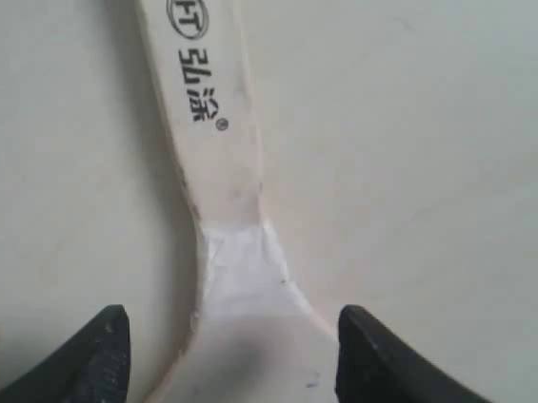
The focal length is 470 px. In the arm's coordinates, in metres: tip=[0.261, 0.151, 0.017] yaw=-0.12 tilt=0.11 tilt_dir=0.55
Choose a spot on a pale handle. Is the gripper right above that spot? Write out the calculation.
Pale handle: at (193, 42)
Going straight down, the gripper lands at: (230, 303)
Error right in the picture: about -0.011 m
Error up in the picture: about 0.073 m
Picture right, in the arm's axes = (cos(yaw), sin(yaw)) = (cos(-0.12), sin(-0.12)) = (0.993, -0.120)
Picture up, in the arm's axes = (-sin(yaw), cos(yaw)) = (0.120, 0.993)
Move = error right * picture right + error up * picture up = -0.011 * (0.993, -0.120) + 0.073 * (0.120, 0.993) = (-0.002, 0.074) m
New position = tip + move = (0.261, 0.151) + (-0.002, 0.074) = (0.259, 0.225) m
Distance to move = sqrt((-0.002)^2 + 0.074^2) = 0.074 m
Lined up (within 0.02 m)? 0.074 >= 0.02, so no
